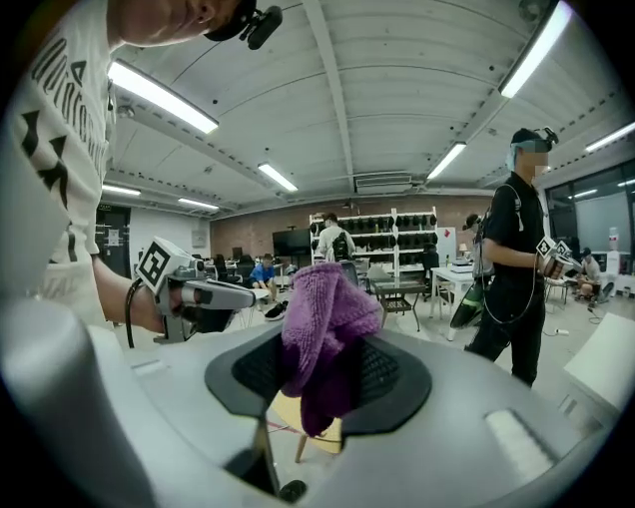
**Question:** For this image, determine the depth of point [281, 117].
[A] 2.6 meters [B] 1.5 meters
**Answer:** B

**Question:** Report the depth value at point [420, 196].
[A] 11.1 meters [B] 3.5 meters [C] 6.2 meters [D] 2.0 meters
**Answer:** B

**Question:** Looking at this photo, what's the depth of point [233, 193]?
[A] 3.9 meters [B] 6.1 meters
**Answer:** A

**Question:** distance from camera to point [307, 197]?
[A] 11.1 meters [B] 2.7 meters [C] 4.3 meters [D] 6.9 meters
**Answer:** C

